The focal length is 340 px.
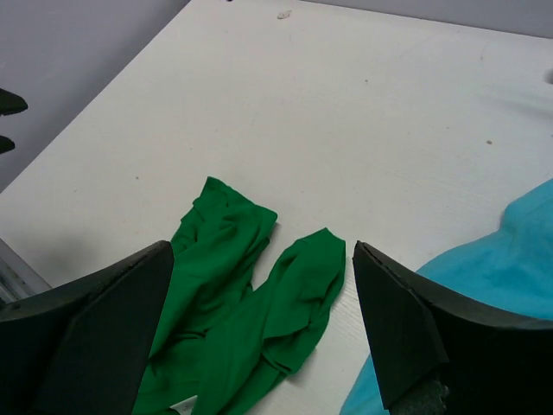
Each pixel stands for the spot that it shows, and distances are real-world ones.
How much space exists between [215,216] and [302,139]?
17.8 cm

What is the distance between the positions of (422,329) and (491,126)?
18.68 inches

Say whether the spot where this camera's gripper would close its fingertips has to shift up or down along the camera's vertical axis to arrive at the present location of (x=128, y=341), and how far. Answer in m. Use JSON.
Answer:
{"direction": "down", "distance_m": 0.024}

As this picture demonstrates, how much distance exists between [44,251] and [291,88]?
48.5 cm

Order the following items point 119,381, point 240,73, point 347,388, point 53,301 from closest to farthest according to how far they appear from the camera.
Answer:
1. point 53,301
2. point 119,381
3. point 347,388
4. point 240,73

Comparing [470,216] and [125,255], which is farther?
[125,255]

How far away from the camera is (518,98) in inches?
18.29

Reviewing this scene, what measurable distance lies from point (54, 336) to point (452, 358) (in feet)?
0.272

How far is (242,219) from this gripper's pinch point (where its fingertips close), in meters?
0.303

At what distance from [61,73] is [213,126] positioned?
361 millimetres

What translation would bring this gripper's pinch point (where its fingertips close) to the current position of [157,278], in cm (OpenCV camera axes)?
(-4.0, 0.9, -1.8)

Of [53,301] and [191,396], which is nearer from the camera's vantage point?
[53,301]

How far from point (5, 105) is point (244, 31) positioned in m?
0.504

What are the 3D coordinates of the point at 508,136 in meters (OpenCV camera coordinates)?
(0.306, -0.101, 0.441)

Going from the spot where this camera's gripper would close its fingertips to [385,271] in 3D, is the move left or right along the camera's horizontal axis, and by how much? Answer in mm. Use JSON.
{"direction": "right", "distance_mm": 41}

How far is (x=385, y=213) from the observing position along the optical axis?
0.430 meters

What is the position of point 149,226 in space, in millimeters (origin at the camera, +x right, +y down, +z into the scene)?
(-191, 20, 509)

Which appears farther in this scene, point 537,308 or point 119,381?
point 537,308

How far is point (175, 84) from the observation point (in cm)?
65.8

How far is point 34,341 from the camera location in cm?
6.5

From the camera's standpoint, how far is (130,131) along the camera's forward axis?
0.623 metres

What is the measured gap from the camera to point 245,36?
0.678 meters

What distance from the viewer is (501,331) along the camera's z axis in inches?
2.11

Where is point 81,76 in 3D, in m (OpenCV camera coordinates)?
(-0.409, -0.285, 0.702)

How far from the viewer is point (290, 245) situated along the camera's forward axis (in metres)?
0.405

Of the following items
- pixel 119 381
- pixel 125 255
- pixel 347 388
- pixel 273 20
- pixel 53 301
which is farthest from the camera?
pixel 273 20

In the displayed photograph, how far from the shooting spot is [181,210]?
1.671ft
